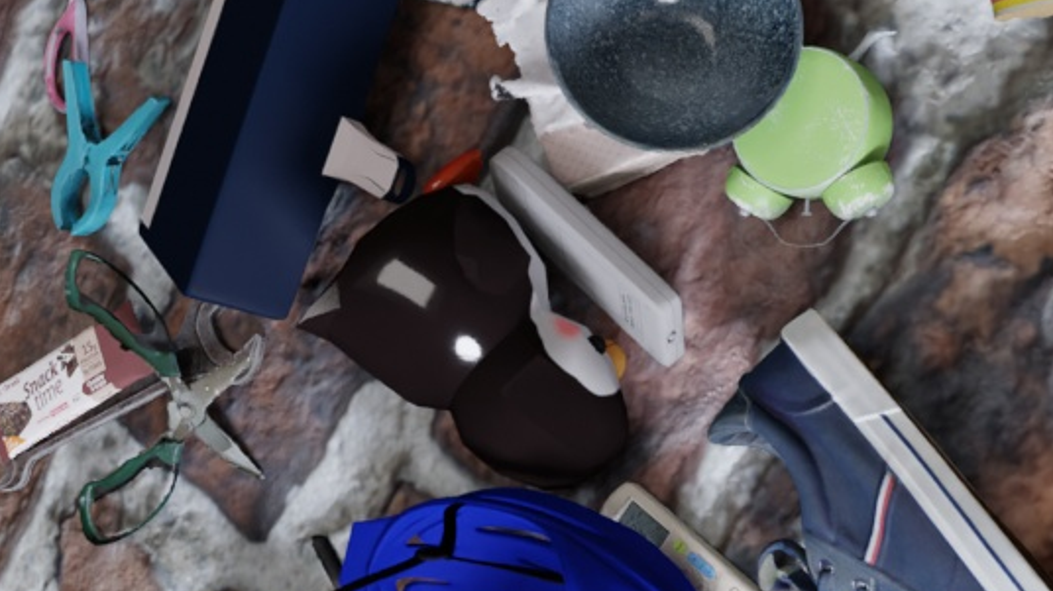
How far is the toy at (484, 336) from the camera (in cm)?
103.1
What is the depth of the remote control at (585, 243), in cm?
103.6
